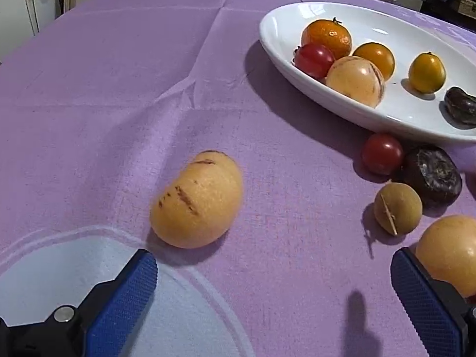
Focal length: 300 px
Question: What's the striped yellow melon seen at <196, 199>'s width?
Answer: Around 3.3 centimetres, I'd say.

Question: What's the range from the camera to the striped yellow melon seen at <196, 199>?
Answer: Approximately 11.8 centimetres.

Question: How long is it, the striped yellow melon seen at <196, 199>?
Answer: Estimated 4.9 centimetres.

